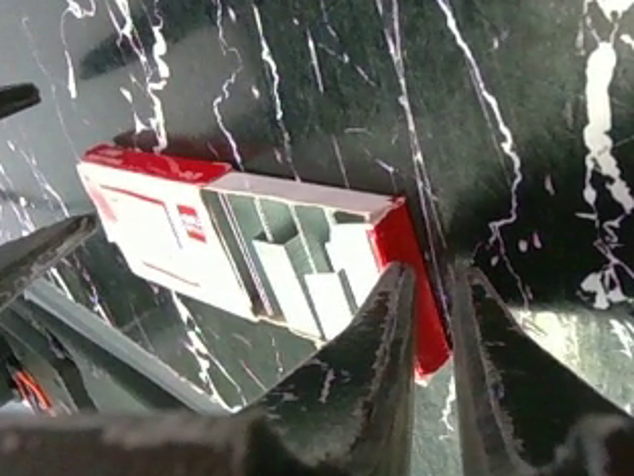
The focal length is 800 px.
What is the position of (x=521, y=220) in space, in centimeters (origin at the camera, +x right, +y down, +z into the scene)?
(3.4, -0.3, 13.1)

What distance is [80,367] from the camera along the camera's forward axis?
1.401 feet

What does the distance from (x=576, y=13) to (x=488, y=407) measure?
0.05 metres

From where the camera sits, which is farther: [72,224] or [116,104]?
[72,224]

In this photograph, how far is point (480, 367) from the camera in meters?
0.10

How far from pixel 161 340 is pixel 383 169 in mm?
182

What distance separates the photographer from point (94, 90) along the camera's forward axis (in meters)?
0.23

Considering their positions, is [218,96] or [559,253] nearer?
[559,253]

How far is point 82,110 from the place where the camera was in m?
0.25

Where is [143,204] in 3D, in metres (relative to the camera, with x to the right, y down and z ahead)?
(-0.045, -0.009, 0.218)

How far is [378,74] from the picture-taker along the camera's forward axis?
139 mm

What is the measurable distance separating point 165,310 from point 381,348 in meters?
0.19

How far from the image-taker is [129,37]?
20.3 centimetres

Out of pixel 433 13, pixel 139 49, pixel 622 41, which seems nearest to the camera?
pixel 622 41

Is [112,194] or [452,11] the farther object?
[112,194]

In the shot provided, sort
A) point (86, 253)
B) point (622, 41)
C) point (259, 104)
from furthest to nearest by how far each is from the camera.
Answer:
point (86, 253) → point (259, 104) → point (622, 41)

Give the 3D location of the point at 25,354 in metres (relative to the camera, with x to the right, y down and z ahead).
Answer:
(-0.157, 0.063, 0.471)

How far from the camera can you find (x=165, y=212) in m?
0.21

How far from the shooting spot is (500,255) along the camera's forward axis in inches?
5.48

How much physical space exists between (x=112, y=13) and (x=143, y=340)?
0.16 meters

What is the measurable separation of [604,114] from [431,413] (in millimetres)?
101

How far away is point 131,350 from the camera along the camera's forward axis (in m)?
0.35

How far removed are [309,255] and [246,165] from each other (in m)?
0.03
